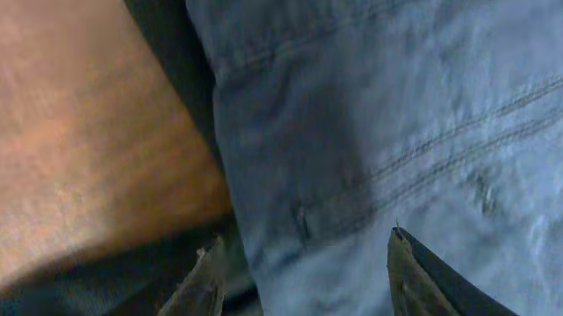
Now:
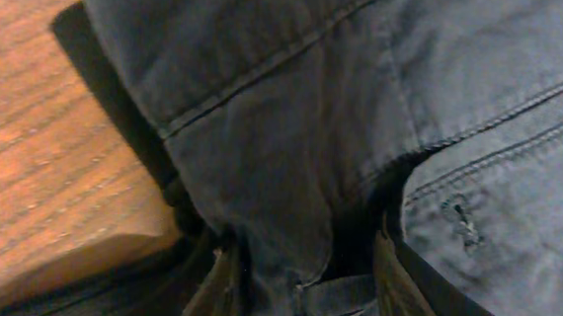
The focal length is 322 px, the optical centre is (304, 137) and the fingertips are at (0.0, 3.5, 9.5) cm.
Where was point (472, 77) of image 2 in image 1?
[496, 66]
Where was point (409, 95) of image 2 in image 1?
[448, 76]
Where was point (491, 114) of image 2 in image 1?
[508, 98]
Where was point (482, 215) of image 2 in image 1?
[497, 187]
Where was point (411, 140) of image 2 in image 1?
[449, 115]
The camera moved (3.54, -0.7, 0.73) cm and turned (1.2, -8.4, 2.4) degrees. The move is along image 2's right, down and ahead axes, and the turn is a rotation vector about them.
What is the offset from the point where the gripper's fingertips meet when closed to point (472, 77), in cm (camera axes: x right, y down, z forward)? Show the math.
In image 1: (496, 66)
Lens distortion: small
Corrected for the turn = (496, 66) rotated by (-1.2, 8.4, -2.4) degrees = (562, 56)
Disparity in x = 562 - 472 = 90 px
Pixels from centre = 562 - 304 = 258 px
Depth = (focal length * move right - pixels from centre * move ahead) / disparity = (322 * 3.54 - 258 * 0.73) / 90 = (1139.88 - 188.34) / 90 = 951.54 / 90 = 10.6 cm
Right of the camera = (x - centre x) * depth / focal length = (472 - 304) * 10.6 / 322 = 5.5 cm
Down from the camera = (y - centre y) * depth / focal length = (77 - 137) * 10.6 / 322 = -2.0 cm
From the fingertips = (right, down, depth) - fingertips = (5.5, -2.0, 10.6) - (0.0, 3.5, 9.5) = (5.5, -5.5, 1.1) cm
Is that point where the fingertips would close? no
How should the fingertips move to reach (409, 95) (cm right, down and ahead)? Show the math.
In image 1: (448, 76)
Lens distortion: small
Corrected for the turn = (448, 76) rotated by (-1.2, 8.4, -2.4) degrees = (505, 71)
Disparity in x = 505 - 409 = 96 px
Pixels from centre = 505 - 304 = 201 px
Depth = (focal length * move right - pixels from centre * move ahead) / disparity = (322 * 3.54 - 201 * 0.73) / 96 = (1139.88 - 146.73) / 96 = 993.15 / 96 = 10.3 cm
Right of the camera = (x - centre x) * depth / focal length = (409 - 304) * 10.3 / 322 = 3.4 cm
Down from the camera = (y - centre y) * depth / focal length = (95 - 137) * 10.3 / 322 = -1.3 cm
From the fingertips = (right, down, depth) - fingertips = (3.4, -1.3, 10.3) - (0.0, 3.5, 9.5) = (3.4, -4.8, 0.8) cm
Is that point where the fingertips would close? no
